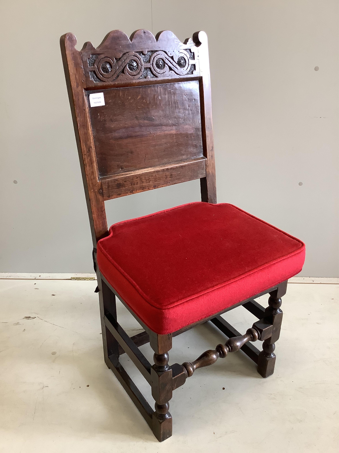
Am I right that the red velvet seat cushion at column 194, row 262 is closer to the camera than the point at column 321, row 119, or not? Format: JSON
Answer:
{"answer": true}
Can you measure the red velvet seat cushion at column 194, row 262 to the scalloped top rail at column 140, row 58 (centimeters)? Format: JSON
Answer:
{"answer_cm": 56.0}
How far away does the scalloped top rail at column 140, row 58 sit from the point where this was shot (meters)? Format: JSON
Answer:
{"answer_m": 1.529}
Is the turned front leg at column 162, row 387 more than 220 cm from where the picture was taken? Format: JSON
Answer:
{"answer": false}
